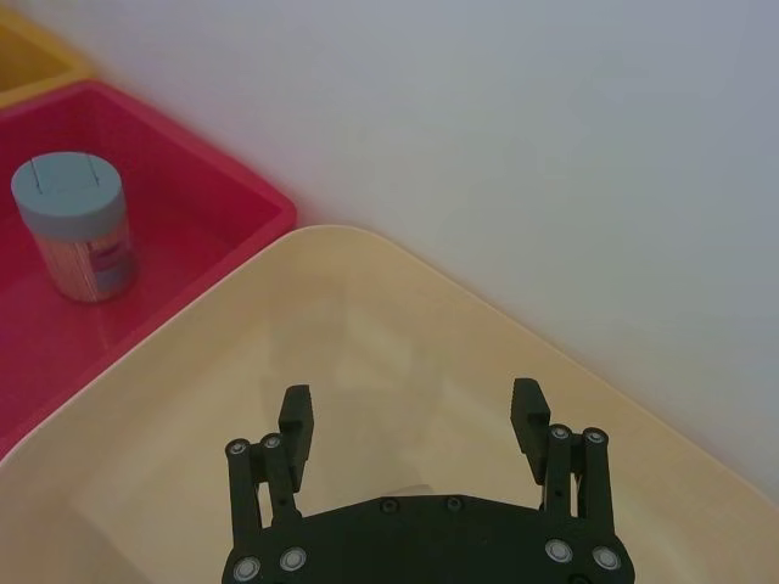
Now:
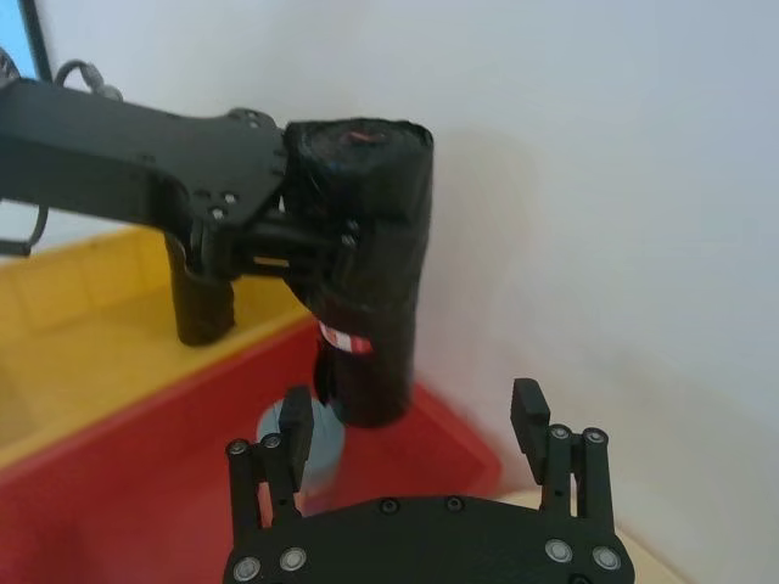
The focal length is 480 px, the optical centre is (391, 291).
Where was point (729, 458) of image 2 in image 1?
[489, 142]
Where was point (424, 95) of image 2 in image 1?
out of view
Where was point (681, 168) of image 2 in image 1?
out of view
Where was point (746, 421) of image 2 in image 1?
[498, 99]
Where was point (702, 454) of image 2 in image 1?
[470, 146]
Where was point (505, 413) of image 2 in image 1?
[314, 156]
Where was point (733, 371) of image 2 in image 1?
[486, 48]
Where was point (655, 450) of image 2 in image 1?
[436, 155]
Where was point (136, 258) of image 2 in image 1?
out of view
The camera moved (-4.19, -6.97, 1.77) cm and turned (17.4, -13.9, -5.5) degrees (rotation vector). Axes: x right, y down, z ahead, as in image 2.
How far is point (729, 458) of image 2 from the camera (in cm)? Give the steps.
Same point in image 1: (489, 142)
Lens distortion: small
With the camera's turn undone = (489, 142) rotated by (-17.4, 13.9, 5.5) degrees = (620, 303)
Parallax in y = 303 − 458 = -155 px
Pixels from centre = 303 − 291 = 12 px
Depth = (focal length × move down − pixels from centre × move ahead) / parallax = (480 × (-6.97) − 12 × 1.77) / (-155) = (-3345.6 − 21.24) / (-155) = -3366.84 / (-155) = 21.7 cm
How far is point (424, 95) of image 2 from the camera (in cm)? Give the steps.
Same point in image 1: out of view, so can't triangulate
Depth ≈ 28.3 cm
